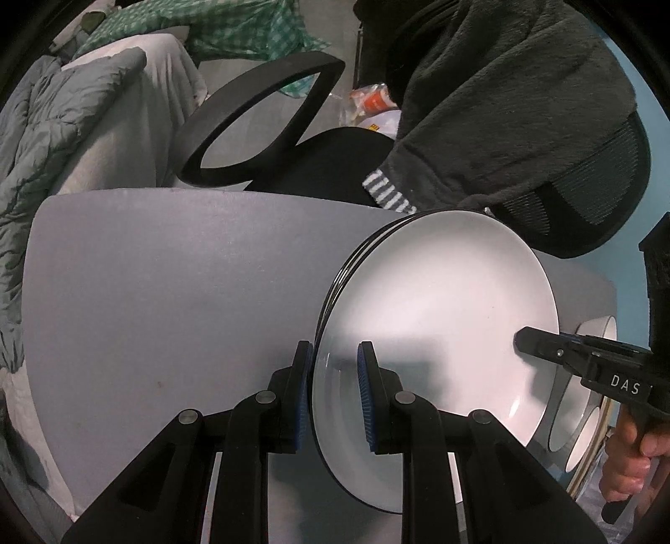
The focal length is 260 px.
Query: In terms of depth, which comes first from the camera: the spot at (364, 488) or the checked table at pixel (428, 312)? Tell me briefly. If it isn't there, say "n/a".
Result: n/a
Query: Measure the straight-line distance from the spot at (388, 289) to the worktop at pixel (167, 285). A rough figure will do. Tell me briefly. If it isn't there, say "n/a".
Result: They're about 14 centimeters apart.
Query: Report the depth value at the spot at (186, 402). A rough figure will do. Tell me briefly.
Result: I'd estimate 14 centimeters.
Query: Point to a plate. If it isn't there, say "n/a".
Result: (439, 318)
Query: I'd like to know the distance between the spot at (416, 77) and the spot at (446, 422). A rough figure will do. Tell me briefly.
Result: roughly 41 centimeters
